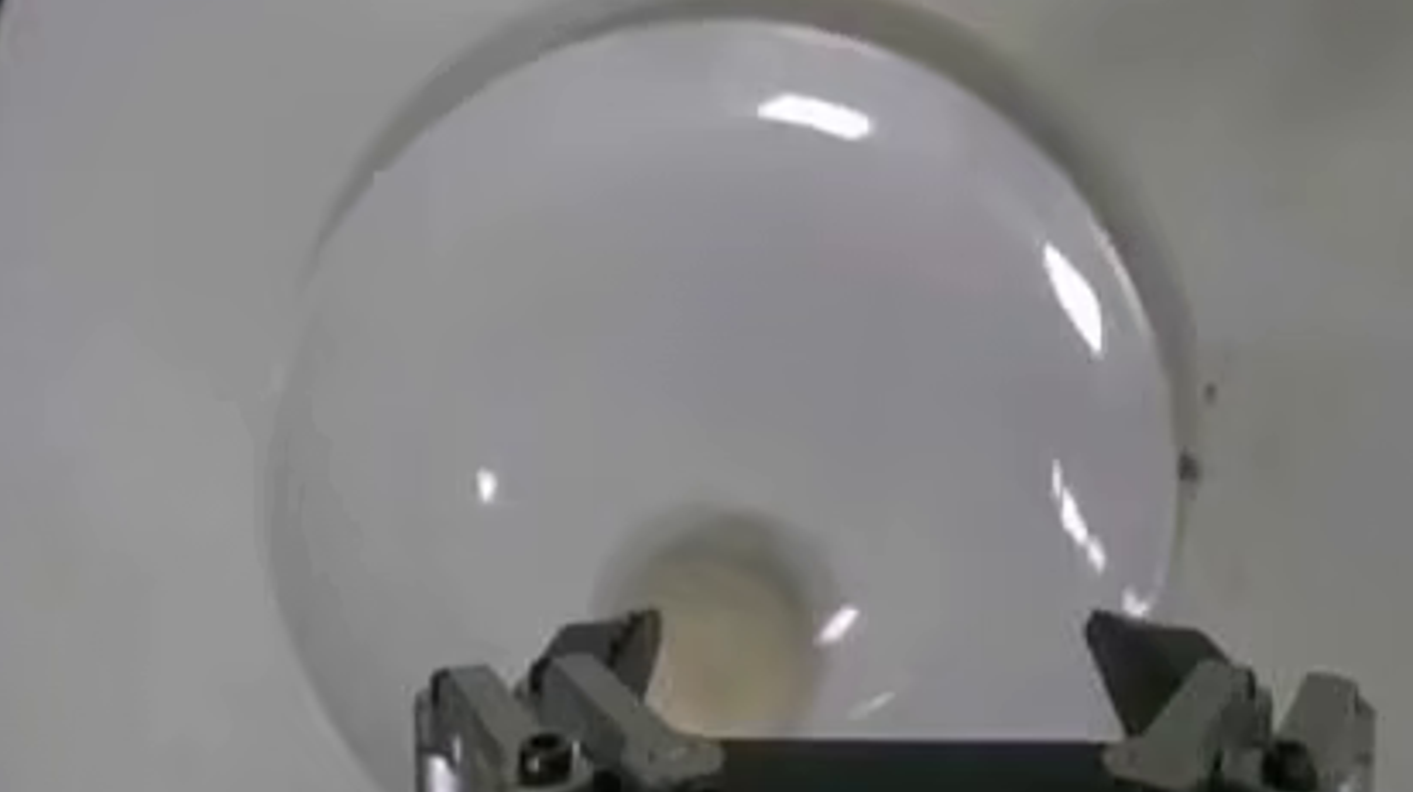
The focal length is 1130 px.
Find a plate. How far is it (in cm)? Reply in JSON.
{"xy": [749, 286], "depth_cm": 40.2}
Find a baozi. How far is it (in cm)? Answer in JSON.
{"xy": [718, 636], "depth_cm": 39.5}
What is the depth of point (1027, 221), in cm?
40.0
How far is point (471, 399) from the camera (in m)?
0.392
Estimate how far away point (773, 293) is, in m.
0.403
